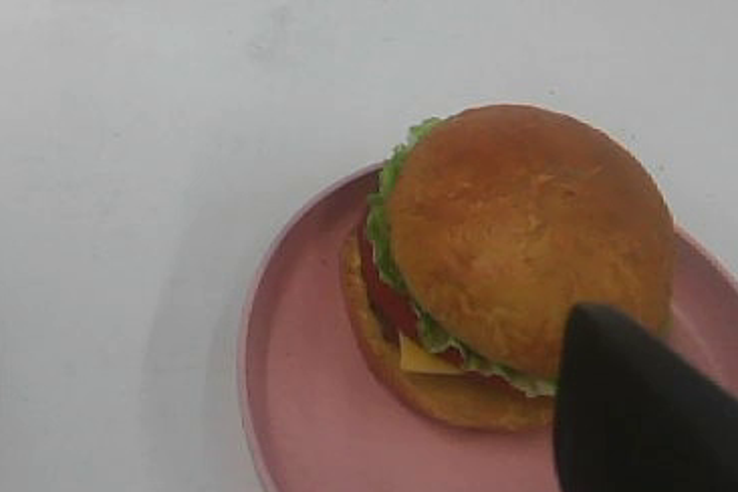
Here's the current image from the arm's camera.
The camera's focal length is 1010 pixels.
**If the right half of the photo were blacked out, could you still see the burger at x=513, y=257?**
no

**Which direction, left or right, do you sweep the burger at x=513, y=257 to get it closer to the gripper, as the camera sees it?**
left

